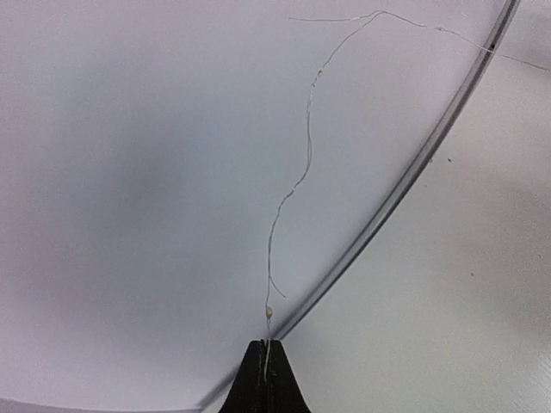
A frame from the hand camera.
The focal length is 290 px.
| the spot at pixel (194, 82) z distance from camera | 6 inches. |
| further back: the spot at pixel (256, 300) or the spot at pixel (261, 62) | The spot at pixel (256, 300). |
| dist the spot at pixel (415, 119) to the spot at pixel (244, 172) | 9 inches. |
| more distant: the spot at pixel (415, 119) or the spot at pixel (152, 82) | The spot at pixel (415, 119). |
| closer one (the spot at pixel (244, 172), the spot at pixel (262, 366)) | The spot at pixel (262, 366). |
| distance between the spot at pixel (194, 82) and the spot at pixel (261, 62) | 2 inches. |
